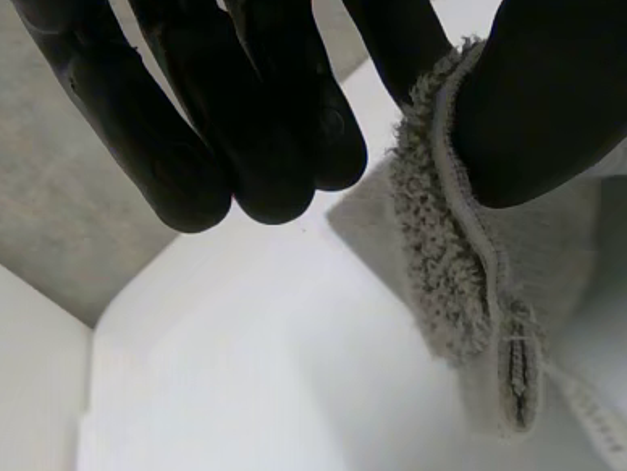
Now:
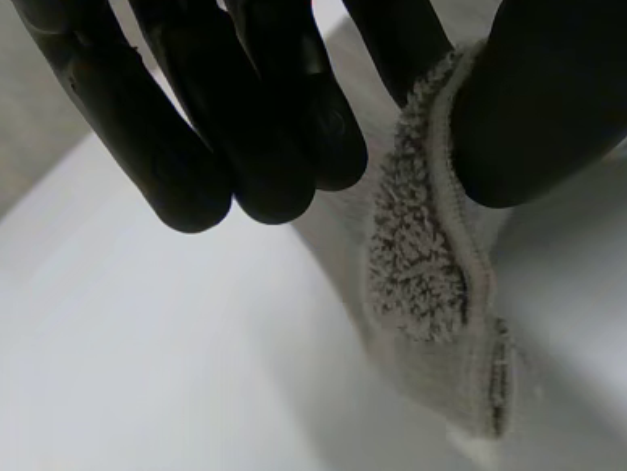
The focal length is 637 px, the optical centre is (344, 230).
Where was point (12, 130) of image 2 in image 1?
[134, 206]
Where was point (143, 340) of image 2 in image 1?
[265, 438]
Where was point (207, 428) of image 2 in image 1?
out of view
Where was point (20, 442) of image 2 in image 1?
out of view
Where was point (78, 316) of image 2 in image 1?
[196, 403]
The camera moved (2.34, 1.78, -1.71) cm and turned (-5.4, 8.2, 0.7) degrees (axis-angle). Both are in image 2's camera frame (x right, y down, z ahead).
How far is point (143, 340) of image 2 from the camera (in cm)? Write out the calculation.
In image 1: (265, 438)
Lens distortion: small
With the camera's turn undone = (265, 438) rotated by (5.4, -8.2, -0.7) degrees = (176, 380)
Parallax in y = 380 - 340 = 40 px
Pixels from centre = 380 - 230 = 150 px
Depth = (focal length * move down - pixels from centre * move ahead) / parallax = (637 * 1.78 - 150 * (-1.71)) / 40 = (1133.86 - (-256.5)) / 40 = 1390.36 / 40 = 34.8 cm
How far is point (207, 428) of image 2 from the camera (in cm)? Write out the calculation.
In image 1: out of view, so can't triangulate
Depth ~ 28.2 cm
